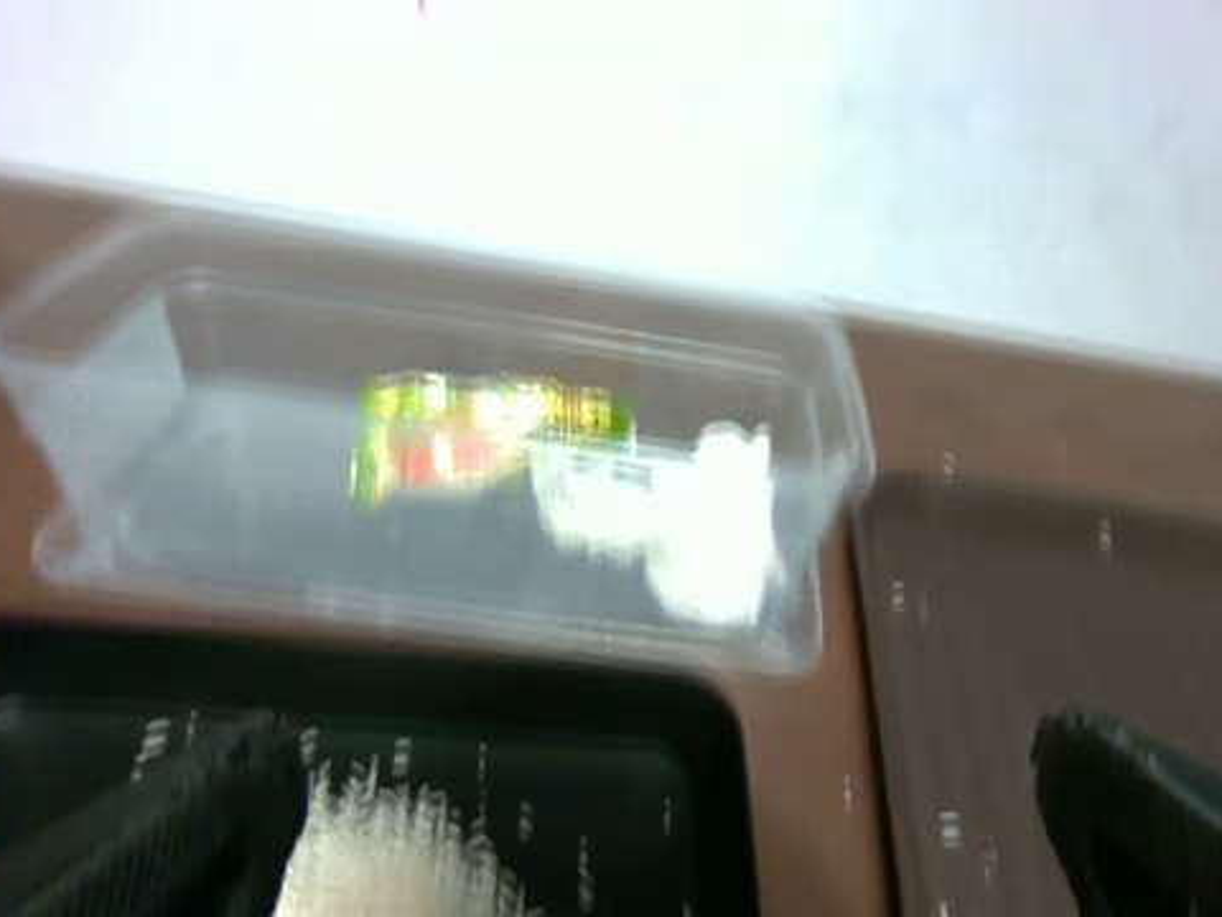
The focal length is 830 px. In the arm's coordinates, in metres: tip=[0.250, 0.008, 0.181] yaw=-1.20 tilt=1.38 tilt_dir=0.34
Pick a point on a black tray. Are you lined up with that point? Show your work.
Black tray: at (6, 711)
Going straight down, the gripper lands: below the picture
Error right in the picture ≈ -0.200 m
Error up in the picture ≈ 0.117 m
Picture right, in the arm's axes = (cos(yaw), sin(yaw)) = (cos(-1.20), sin(-1.20)) = (0.362, -0.932)
Picture up, in the arm's axes = (-sin(yaw), cos(yaw)) = (0.932, 0.362)
Move = error right × picture right + error up × picture up = -0.200 × (0.362, -0.932) + 0.117 × (0.932, 0.362) = (0.037, 0.229) m
Goal = tip + move = (0.250, 0.008) + (0.037, 0.229) = (0.287, 0.237) m
Distance to move = √(0.037² + 0.229²) = 0.232 m
Lined up (within 0.02 m)? 0.232 ≥ 0.02, so no
